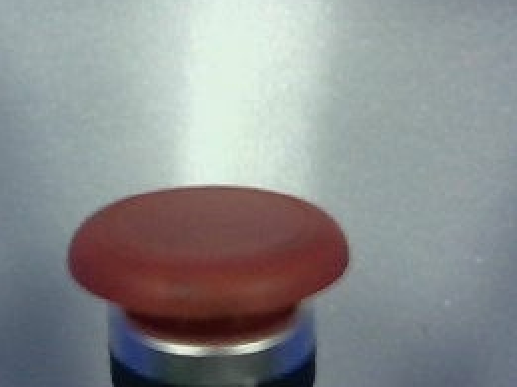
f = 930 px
For this image, determine the depth of the red button at (208,246). -> Its depth is about 5.5 inches.
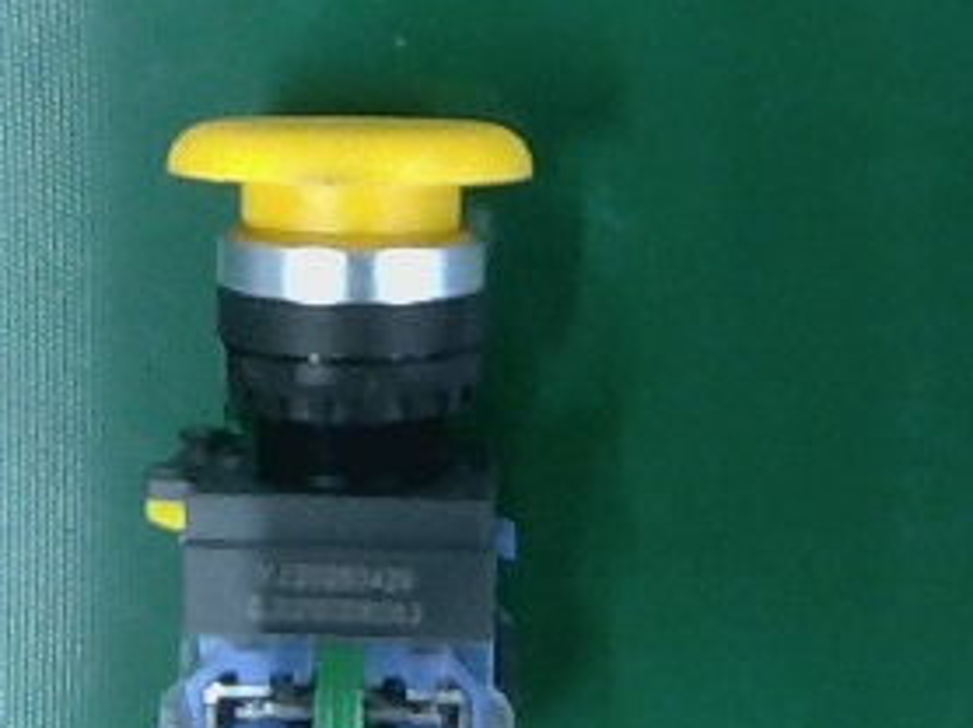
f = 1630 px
For this image, determine the depth of the yellow cap at (344,148). -> Its depth is about 7.0 inches.
